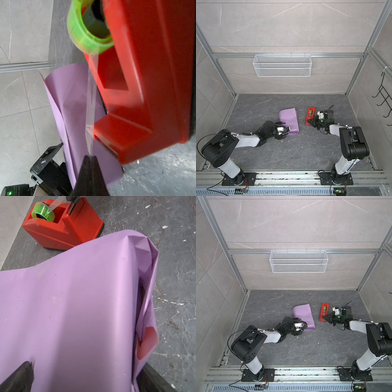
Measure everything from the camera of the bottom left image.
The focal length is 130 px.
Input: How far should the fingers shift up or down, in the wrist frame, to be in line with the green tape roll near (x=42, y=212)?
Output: Up 11.2 centimetres.
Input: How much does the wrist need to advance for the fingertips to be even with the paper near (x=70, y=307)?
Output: About 1.9 centimetres.
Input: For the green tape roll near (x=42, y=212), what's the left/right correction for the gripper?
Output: Left 7.0 centimetres.
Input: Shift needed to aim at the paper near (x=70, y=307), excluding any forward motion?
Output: Left 0.9 centimetres, up 4.0 centimetres.
